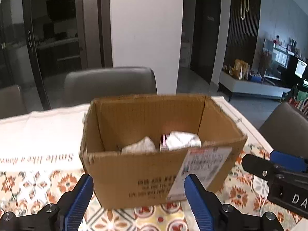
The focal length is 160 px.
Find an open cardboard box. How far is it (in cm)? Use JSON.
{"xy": [161, 179], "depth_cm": 21.5}
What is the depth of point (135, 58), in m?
1.220
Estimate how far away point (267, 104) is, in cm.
212.5
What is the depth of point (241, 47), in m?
1.855
